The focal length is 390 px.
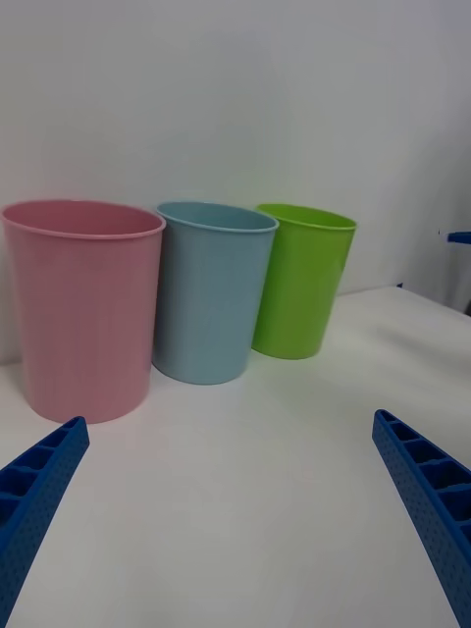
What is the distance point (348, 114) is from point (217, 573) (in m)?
0.749

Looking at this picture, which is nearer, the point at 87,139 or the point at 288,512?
the point at 288,512

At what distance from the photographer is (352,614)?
0.295 m

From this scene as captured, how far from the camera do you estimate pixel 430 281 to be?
1181mm

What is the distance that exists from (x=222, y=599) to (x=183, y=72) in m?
0.583

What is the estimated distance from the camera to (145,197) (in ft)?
1.806

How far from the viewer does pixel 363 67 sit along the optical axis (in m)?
0.684

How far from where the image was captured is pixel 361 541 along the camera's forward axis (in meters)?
0.351

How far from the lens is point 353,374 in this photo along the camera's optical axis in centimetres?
61.4

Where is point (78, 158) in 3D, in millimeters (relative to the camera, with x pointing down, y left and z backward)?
(-197, 194, -479)

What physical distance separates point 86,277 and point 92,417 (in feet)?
0.557

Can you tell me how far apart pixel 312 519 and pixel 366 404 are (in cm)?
21.8

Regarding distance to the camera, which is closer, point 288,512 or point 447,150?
point 288,512

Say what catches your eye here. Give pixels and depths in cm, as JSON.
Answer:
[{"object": "light blue bin", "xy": [213, 288], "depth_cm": 47.8}, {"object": "pink bin", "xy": [84, 304], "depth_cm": 38.2}]

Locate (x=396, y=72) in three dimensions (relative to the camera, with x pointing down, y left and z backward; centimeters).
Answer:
(-47.4, -31.6, -74.2)

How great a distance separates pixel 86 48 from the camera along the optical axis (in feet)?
1.423

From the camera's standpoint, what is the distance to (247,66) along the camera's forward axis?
0.556 m

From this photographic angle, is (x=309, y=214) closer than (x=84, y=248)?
No
